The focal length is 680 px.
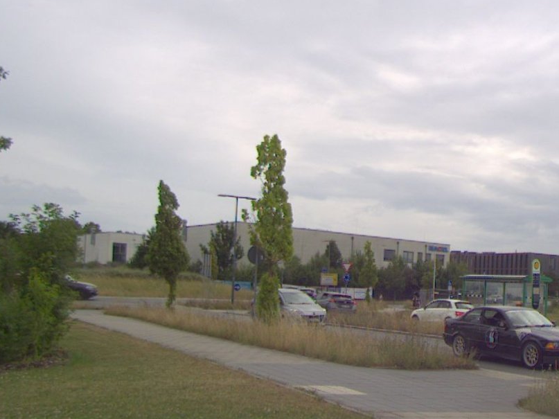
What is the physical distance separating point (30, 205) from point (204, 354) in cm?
432

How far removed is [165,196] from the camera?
3195 cm

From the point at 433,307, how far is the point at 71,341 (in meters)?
18.7

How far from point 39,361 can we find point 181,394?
370 cm

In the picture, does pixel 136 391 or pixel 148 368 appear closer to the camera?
pixel 136 391

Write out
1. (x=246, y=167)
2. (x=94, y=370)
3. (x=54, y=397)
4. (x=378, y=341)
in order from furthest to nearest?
(x=246, y=167) > (x=378, y=341) > (x=94, y=370) > (x=54, y=397)

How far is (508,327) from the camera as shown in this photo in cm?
1526

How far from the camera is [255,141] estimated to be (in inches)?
863

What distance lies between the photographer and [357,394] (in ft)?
29.4

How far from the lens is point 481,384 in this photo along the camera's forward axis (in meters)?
10.7

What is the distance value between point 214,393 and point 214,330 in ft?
44.0

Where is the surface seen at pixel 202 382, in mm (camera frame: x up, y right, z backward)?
(-2157, -966, -8984)

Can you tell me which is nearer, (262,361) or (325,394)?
(325,394)

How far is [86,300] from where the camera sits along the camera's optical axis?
1612 inches

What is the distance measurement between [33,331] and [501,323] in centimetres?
978

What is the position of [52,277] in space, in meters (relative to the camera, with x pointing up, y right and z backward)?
(-1.17, -3.86, -12.77)

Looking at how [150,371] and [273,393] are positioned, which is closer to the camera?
[273,393]

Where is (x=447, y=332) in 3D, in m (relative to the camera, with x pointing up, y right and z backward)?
(-3.10, 4.42, -17.38)

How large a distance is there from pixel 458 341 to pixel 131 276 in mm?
46681

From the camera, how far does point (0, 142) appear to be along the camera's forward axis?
12369 millimetres

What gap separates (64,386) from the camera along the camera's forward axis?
8.52 meters

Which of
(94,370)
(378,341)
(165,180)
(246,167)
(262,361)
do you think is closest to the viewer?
(94,370)

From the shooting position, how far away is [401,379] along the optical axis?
10.9 m
